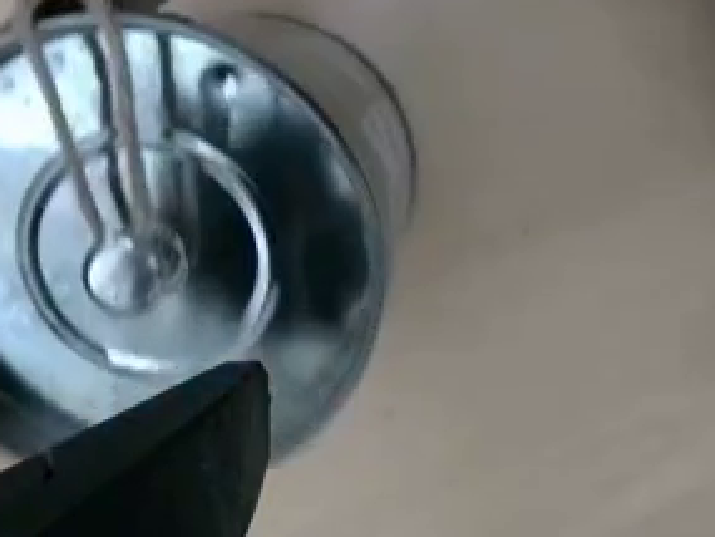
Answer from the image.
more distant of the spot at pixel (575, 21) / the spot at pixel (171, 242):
spot at pixel (575, 21)
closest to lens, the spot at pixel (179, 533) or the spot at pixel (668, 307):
spot at pixel (179, 533)
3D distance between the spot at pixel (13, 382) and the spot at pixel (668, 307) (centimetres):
15.3
